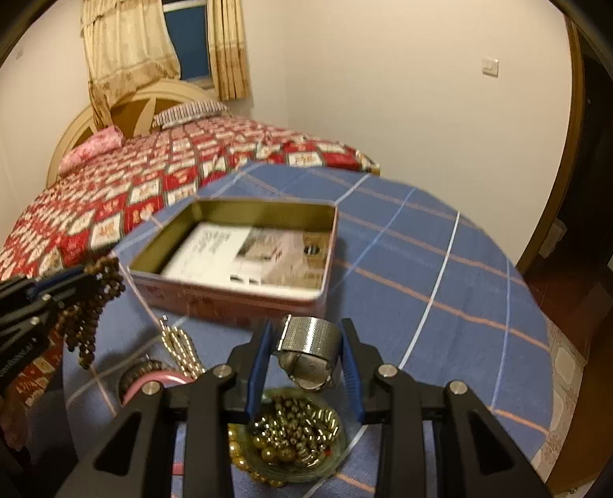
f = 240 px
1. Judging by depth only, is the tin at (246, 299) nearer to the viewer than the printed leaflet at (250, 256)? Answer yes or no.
Yes.
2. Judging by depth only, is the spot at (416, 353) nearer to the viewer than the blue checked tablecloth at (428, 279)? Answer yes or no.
Yes.
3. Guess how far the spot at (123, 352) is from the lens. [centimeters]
16.7 centimeters.
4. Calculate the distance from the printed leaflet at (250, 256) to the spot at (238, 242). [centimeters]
3.5 centimeters.
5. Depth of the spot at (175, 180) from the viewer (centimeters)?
48.9 centimeters.
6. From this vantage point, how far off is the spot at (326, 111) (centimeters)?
184.6 centimeters.
